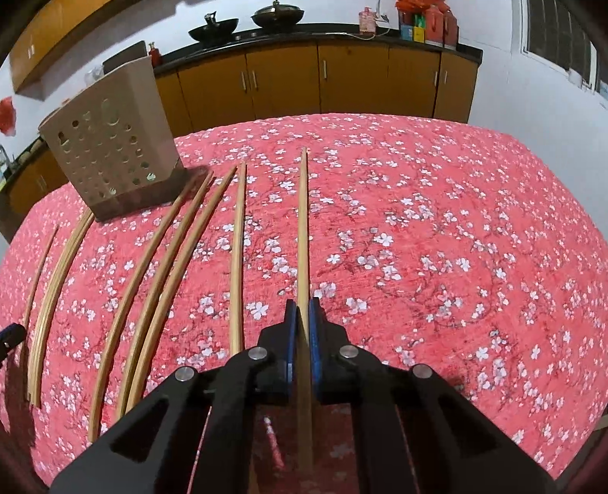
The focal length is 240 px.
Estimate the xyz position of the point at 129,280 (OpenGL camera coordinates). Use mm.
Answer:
(-136, -26, -147)

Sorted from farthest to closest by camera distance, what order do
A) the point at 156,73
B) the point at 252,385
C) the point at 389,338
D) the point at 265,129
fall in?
the point at 156,73 → the point at 265,129 → the point at 389,338 → the point at 252,385

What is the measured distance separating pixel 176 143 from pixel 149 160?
15.8cm

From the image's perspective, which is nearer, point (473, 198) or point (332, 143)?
point (473, 198)

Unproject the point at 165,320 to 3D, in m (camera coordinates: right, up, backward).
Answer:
(-0.089, -0.047, -0.128)

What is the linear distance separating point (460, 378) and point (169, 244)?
215mm

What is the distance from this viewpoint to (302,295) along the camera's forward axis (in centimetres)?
13.1

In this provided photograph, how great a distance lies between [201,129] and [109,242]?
1259 mm

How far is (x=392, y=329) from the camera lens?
4.64 inches

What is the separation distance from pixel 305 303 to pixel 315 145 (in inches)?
7.54

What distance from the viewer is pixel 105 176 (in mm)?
166

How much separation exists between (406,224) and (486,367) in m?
0.116

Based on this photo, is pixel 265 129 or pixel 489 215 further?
pixel 265 129

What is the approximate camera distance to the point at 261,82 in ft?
3.350

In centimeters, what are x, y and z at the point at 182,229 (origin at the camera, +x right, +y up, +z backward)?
(-9.8, 1.4, -17.4)

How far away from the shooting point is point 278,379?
0.069 meters

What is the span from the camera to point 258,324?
125 millimetres

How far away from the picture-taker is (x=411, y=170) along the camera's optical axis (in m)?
0.215

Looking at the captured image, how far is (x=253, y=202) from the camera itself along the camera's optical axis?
19.2 centimetres

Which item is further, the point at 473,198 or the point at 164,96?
the point at 164,96

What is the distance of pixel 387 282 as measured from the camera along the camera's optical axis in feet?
0.447

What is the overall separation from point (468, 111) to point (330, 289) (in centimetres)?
191.8

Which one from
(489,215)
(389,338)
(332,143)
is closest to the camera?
(389,338)
